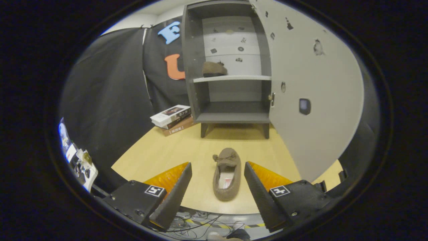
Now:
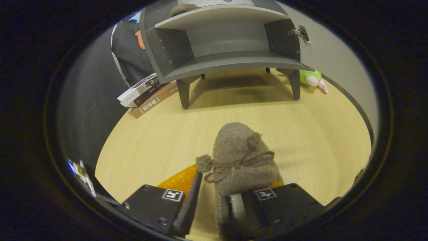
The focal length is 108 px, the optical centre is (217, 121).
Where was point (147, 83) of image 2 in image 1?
[177, 115]
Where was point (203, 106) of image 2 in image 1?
[212, 138]
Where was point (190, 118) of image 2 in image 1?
[205, 144]
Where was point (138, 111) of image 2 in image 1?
[168, 132]
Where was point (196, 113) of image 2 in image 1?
[207, 141]
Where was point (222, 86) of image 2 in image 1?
[225, 126]
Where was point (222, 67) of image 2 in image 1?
[227, 120]
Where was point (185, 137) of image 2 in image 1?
[202, 153]
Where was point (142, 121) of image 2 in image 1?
[169, 139]
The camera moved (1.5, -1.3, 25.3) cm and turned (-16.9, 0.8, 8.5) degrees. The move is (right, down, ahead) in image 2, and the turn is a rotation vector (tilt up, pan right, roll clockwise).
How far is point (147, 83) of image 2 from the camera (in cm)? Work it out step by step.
Same point in image 1: (177, 115)
Lens distortion: too large to triangulate
Estimated depth ~ 34.9 cm
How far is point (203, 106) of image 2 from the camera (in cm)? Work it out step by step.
Same point in image 1: (212, 138)
Lens distortion: small
With the camera's turn undone = (212, 138) rotated by (16.9, -0.8, -8.5) degrees = (211, 107)
Disparity in x = 211 - 203 = 8 px, too small to triangulate
Estimated depth ~ 31.9 cm
